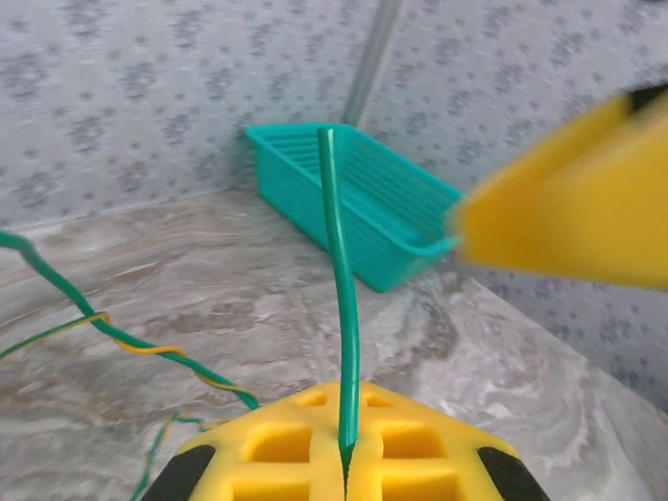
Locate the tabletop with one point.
x=209, y=271
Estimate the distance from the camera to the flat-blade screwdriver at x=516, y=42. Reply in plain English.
This image doesn't seem to have a flat-blade screwdriver in it.
